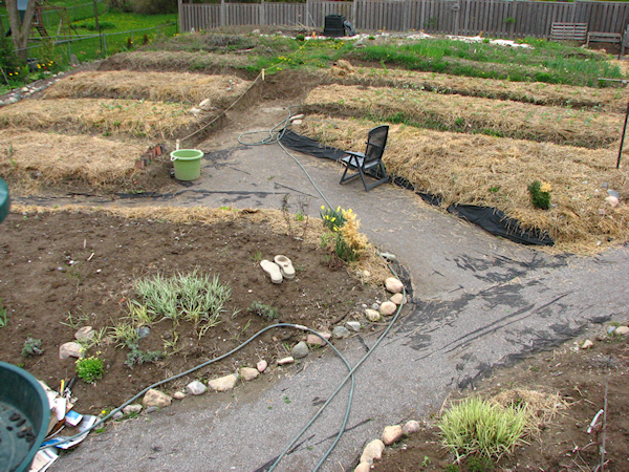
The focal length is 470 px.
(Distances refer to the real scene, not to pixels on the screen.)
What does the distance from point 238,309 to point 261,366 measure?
678 mm

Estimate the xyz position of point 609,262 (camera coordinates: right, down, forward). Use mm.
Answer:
(3443, 312, 5484)

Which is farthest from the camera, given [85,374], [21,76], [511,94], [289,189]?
[21,76]

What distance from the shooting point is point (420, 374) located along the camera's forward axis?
12.5 ft

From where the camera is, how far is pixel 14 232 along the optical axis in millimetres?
5219

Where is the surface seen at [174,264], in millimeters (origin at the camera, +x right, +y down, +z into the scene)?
(-1440, 297, 4836)

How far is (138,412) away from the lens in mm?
3441

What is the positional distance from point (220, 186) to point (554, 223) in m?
4.81

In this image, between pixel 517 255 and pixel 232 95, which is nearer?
pixel 517 255

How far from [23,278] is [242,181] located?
3.73 m

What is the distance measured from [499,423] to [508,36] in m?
20.7

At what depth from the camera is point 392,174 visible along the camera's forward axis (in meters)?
7.65

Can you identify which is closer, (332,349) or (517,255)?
(332,349)

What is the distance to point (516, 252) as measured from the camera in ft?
18.9

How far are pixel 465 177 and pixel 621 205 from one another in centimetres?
205

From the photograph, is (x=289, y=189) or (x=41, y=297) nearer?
(x=41, y=297)

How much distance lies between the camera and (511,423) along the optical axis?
2.96m

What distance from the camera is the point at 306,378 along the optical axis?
3803mm

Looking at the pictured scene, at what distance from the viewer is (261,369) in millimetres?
3855

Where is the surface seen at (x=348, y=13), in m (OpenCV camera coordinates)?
(1.49, -9.77, 20.61)

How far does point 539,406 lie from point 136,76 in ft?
40.2

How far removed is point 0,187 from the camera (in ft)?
5.51

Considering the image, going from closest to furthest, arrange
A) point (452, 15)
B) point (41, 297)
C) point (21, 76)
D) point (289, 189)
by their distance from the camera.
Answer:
point (41, 297), point (289, 189), point (21, 76), point (452, 15)
